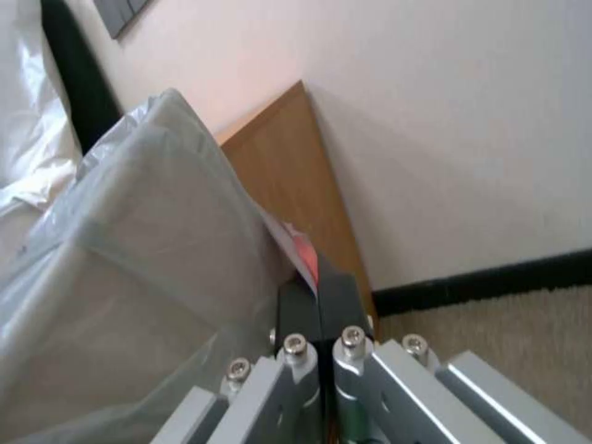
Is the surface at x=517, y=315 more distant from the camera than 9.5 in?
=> yes
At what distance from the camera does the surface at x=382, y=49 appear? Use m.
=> 0.497 m
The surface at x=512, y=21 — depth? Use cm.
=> 42.4 cm
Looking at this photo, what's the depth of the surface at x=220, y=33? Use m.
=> 0.586 m
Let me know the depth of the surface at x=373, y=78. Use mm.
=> 518 mm
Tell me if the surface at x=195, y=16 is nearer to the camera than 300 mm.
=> no
